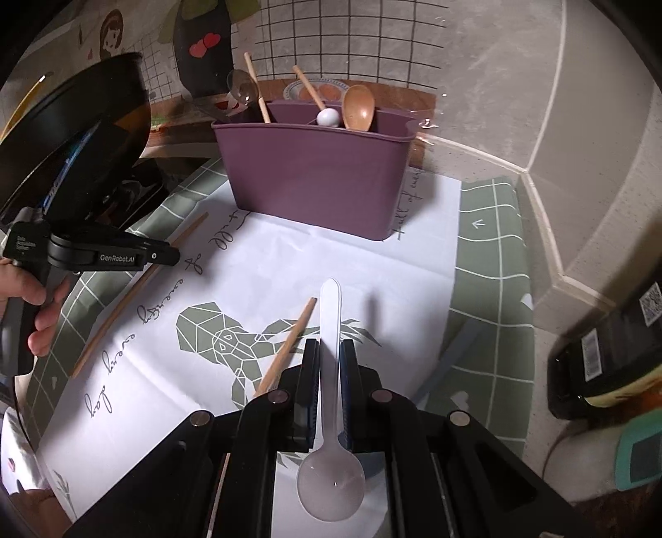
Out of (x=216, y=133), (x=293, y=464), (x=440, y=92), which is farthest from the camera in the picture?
(x=440, y=92)

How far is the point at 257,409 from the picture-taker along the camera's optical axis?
6.9 centimetres

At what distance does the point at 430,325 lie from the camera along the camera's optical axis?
7.24 inches

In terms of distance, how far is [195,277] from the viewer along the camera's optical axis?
215 mm

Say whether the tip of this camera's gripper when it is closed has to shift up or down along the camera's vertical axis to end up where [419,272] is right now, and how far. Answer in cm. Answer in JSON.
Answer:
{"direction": "up", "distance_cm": 4.4}

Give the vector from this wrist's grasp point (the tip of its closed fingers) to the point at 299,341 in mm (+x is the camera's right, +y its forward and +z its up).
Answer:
(-23, 50, -7)

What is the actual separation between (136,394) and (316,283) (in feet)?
0.59

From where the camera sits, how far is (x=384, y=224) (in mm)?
219

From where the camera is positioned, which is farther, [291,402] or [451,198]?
[451,198]

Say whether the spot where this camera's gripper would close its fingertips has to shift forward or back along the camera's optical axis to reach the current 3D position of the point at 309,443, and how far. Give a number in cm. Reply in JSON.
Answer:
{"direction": "back", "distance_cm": 6.6}

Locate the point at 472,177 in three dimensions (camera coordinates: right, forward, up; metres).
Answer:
(0.195, 0.288, 0.142)

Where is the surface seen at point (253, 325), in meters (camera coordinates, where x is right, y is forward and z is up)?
(-0.058, 0.186, -0.034)

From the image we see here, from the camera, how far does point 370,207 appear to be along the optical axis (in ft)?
0.67

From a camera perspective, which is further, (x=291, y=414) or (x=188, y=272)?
(x=188, y=272)

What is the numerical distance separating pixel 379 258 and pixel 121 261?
0.21 meters

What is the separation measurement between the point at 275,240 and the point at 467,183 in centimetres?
26.7

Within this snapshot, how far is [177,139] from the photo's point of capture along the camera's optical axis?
0.44 meters

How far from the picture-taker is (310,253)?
0.23 metres

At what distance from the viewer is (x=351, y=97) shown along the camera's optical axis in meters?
0.19

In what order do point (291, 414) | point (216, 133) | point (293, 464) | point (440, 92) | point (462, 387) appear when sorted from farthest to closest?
point (440, 92)
point (216, 133)
point (462, 387)
point (293, 464)
point (291, 414)

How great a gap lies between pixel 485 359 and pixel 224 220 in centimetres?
28.4

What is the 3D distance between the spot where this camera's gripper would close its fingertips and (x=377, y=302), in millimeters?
80

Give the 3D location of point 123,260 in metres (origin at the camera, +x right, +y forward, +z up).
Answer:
(-0.141, 0.131, 0.014)

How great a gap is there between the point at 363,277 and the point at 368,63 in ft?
0.91

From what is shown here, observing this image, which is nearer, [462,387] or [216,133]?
[462,387]

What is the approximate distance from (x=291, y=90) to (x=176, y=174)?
0.744 feet

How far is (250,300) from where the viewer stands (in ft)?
0.66
